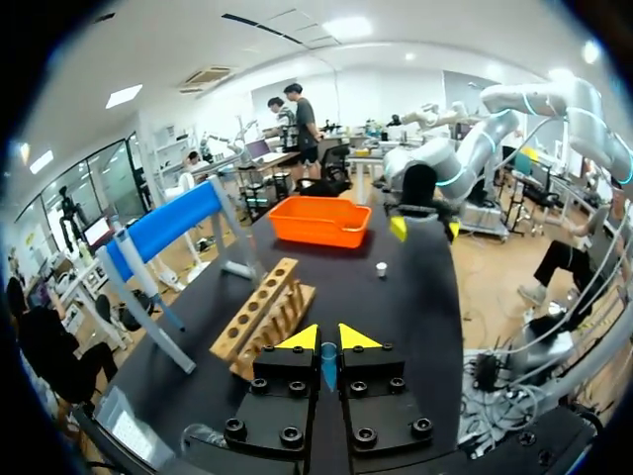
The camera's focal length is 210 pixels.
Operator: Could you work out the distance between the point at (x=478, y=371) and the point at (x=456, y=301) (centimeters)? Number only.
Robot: 75.8
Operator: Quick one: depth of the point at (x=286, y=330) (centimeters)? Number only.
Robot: 36.9
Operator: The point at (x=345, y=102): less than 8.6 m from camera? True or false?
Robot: True.
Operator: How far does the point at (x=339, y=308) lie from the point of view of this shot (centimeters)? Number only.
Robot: 42.1
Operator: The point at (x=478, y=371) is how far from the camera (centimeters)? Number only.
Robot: 70.5
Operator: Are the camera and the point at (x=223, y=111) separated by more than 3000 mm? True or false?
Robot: True.
